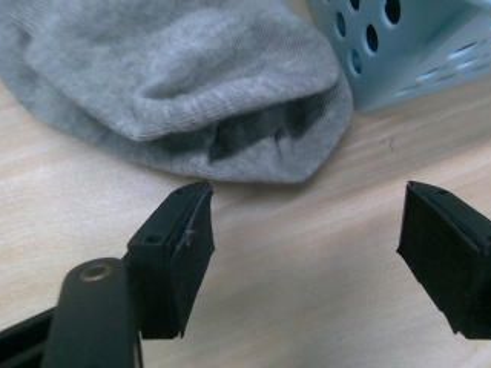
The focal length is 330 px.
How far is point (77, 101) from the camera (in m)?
0.105
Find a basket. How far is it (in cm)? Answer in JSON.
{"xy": [416, 46], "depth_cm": 8.6}
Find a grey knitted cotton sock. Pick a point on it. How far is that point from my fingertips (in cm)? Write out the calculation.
Where the fingertips would meet: pixel (303, 206), depth ≈ 11.4 cm
Grey knitted cotton sock: pixel (197, 83), depth ≈ 10.4 cm
Ahead = object depth - fingertip depth = 10.4 - 11.4 = -1.0 cm
Right of the fingertips ≈ -3.4 cm
Down from the fingertips ≈ -3.9 cm
Total distance = sqrt(ahead^2 + right^2 + down^2) = sqrt((-1.0)^2 + (-3.4)^2 + (-3.9)^2) = 5.3 cm
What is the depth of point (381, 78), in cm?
10.8
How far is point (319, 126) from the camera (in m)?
0.127
